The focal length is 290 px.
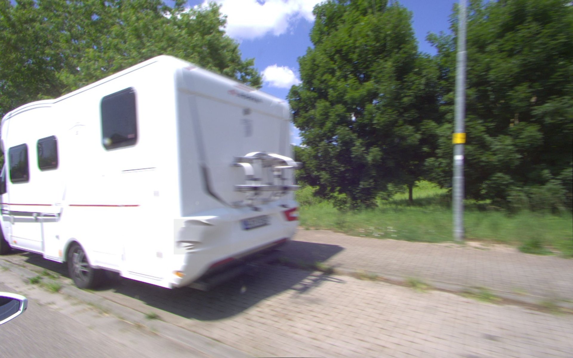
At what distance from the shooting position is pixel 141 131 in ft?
10.5

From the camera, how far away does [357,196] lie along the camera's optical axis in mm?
12310

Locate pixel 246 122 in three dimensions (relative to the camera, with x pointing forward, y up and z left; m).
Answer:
(3.86, 0.78, 0.54)

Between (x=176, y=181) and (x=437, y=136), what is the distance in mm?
11259

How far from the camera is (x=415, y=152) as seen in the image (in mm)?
11932

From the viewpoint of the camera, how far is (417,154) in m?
12.8

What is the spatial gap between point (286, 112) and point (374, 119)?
23.3 ft

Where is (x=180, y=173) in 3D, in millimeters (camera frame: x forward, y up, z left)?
(3001, 110, 1089)

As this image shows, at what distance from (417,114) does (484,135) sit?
279cm

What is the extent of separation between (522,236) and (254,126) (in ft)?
17.9

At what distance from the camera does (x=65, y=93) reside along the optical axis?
4050 millimetres

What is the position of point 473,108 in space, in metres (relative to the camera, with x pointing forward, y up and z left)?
(10.34, 2.57, -6.60)

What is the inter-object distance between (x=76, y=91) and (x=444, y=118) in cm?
1263

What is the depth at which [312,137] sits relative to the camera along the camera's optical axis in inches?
486

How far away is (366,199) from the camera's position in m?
13.0

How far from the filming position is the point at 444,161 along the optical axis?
1124cm

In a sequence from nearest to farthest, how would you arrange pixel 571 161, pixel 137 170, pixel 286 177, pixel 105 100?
pixel 137 170 < pixel 105 100 < pixel 286 177 < pixel 571 161

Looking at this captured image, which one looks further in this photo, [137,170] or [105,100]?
[105,100]

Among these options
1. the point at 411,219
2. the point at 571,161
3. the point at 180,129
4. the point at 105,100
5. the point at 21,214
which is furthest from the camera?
the point at 571,161

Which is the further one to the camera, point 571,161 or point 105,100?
point 571,161

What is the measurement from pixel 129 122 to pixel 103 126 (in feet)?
1.83

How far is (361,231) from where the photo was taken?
7.14 metres

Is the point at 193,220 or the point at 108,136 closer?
the point at 193,220
